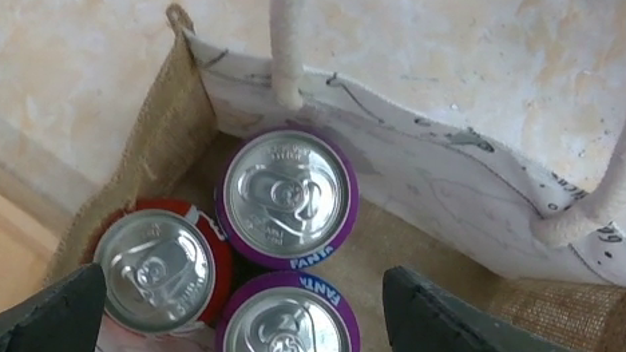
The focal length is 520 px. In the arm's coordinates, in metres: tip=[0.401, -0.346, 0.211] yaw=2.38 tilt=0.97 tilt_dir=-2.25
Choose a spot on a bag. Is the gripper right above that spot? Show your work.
Bag: at (448, 180)
Where the gripper would land: (268, 274)
Gap right in the image ≈ 0.082 m
Gap up in the image ≈ 0.043 m
Image right, in the arm's axes = (cos(yaw), sin(yaw)) = (cos(2.38), sin(2.38)) = (-0.724, 0.690)
Image up, in the arm's axes = (-sin(yaw), cos(yaw)) = (-0.690, -0.724)
Move = gap right × image right + gap up × image up = 0.082 × (-0.724, 0.690) + 0.043 × (-0.690, -0.724) = (-0.089, 0.025) m
New position = tip + move = (0.401, -0.346) + (-0.089, 0.025) = (0.312, -0.321) m
Distance to move = √((-0.089)² + 0.025²) = 0.092 m
Lined up (within 0.02 m)? 0.092 ≥ 0.02, so no
